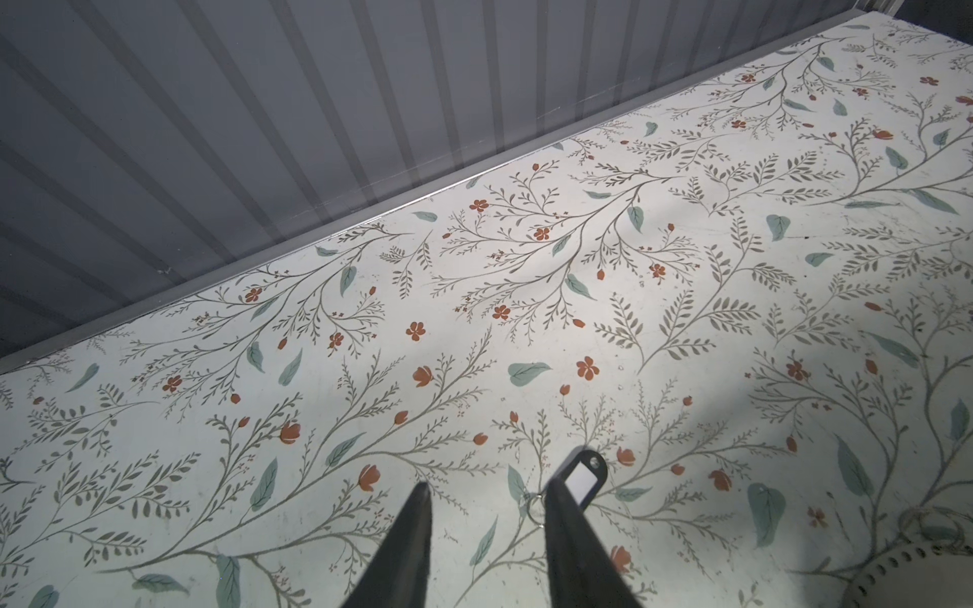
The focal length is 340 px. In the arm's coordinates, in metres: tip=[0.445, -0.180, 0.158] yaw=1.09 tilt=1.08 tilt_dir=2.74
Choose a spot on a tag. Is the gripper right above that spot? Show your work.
Tag: at (584, 477)
Where the gripper would land: (515, 534)
Gap right in the picture ≈ 0.046 m
Gap up in the picture ≈ 0.029 m
Picture right, in the arm's axes = (cos(yaw), sin(yaw)) = (cos(1.09), sin(1.09)) = (0.462, 0.887)
Picture up, in the arm's axes = (-sin(yaw), cos(yaw)) = (-0.887, 0.462)
Move = gap right × picture right + gap up × picture up = 0.046 × (0.462, 0.887) + 0.029 × (-0.887, 0.462) = (-0.004, 0.054) m
Goal = tip + move = (0.445, -0.180) + (-0.004, 0.054) = (0.441, -0.126) m
Distance to move = √((-0.004)² + 0.054²) = 0.054 m
Lined up (within 0.02 m)? 0.054 ≥ 0.02, so no
